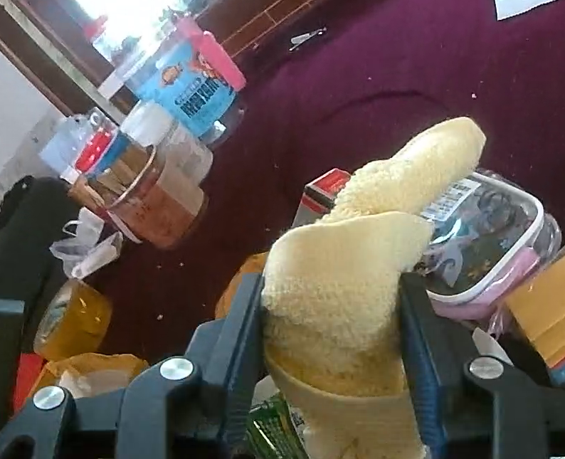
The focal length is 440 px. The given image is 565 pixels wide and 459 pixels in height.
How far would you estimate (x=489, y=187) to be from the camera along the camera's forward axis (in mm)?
186

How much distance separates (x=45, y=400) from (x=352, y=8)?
1.915 ft

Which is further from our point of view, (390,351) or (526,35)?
(526,35)

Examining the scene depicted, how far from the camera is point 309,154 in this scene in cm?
37.4

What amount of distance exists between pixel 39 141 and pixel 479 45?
6.117 feet

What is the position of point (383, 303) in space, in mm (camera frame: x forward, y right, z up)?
(107, 25, -19)

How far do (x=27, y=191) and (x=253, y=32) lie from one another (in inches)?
39.62

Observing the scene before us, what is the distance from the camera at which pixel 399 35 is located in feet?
1.296

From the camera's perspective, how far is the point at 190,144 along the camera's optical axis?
49.6 centimetres

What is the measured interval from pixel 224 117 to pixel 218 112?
17 millimetres

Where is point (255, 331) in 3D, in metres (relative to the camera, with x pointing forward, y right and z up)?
(0.103, -0.007, -0.024)

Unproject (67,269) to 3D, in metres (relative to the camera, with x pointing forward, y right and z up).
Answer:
(1.041, -0.560, -0.117)

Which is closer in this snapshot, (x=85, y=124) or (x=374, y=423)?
(x=374, y=423)

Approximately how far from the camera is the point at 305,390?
10.3cm

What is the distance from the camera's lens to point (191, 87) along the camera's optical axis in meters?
0.503

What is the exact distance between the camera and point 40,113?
5.261 feet

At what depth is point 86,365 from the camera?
0.352 m

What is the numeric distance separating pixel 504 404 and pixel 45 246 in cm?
153.8

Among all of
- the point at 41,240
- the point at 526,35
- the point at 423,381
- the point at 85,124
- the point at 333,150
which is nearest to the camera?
the point at 423,381

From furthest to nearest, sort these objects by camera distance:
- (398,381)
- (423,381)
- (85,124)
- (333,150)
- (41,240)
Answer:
(41,240)
(85,124)
(333,150)
(398,381)
(423,381)

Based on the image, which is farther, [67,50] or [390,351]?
[67,50]

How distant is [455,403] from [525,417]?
0.014 metres

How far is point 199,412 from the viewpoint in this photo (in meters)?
0.077
